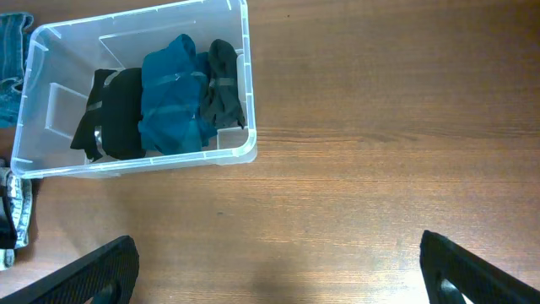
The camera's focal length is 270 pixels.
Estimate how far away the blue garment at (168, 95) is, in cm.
51.9
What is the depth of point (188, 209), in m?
0.510
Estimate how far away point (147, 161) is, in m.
0.396
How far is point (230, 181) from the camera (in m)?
0.513
